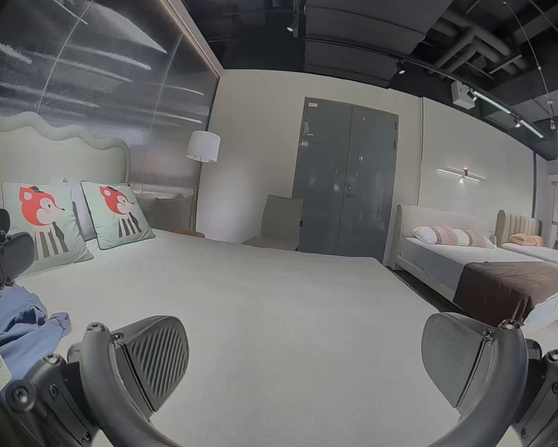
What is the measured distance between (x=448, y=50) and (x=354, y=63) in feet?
5.317

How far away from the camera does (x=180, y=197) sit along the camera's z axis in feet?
8.278

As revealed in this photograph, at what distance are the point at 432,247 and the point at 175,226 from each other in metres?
3.035

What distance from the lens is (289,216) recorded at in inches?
80.19

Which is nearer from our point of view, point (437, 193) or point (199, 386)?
point (199, 386)

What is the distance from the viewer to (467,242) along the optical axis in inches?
81.62

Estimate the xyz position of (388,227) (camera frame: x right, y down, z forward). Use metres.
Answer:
(1.583, 0.064, 2.809)

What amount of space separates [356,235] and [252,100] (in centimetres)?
249.1

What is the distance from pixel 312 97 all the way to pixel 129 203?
2.697 meters

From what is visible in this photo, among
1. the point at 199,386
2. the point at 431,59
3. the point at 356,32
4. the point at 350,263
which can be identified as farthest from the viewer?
the point at 431,59

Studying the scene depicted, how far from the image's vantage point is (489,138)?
7.793 ft

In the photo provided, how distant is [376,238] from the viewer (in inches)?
112.17

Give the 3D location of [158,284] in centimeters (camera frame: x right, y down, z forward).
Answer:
(-42.5, 21.3, 65.8)

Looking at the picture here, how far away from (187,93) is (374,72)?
2.531 meters

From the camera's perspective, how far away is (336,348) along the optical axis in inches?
17.31

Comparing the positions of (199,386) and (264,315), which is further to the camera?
(264,315)

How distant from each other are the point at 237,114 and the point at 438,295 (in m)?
3.447

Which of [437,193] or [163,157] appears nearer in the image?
[163,157]

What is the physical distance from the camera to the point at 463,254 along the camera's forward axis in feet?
5.085

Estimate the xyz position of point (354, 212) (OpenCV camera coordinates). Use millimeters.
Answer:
(1055, -150, 2829)

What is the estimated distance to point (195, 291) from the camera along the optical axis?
658 millimetres

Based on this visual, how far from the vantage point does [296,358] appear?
407 mm

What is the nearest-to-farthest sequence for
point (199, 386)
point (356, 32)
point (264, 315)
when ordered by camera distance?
point (199, 386), point (264, 315), point (356, 32)
